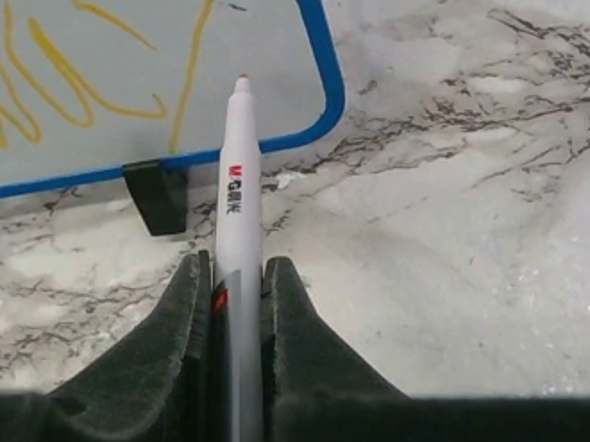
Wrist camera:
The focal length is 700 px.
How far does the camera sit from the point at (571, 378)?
Somewhere near 216 millimetres.
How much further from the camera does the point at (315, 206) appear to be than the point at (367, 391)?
My estimate is 162 millimetres.
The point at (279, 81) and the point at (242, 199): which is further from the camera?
The point at (279, 81) is further.
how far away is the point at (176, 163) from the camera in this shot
The camera is 235 millimetres from the point at (176, 163).
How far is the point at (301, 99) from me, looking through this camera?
213 millimetres or so.
